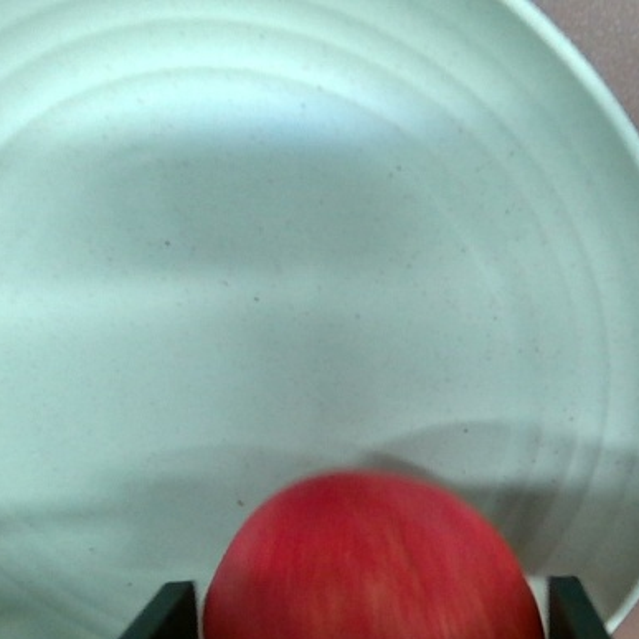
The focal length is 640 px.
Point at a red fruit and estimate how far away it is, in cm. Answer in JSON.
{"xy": [373, 636], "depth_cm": 11.0}
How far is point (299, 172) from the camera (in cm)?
13.7
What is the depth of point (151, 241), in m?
0.143
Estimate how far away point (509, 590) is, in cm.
12.5
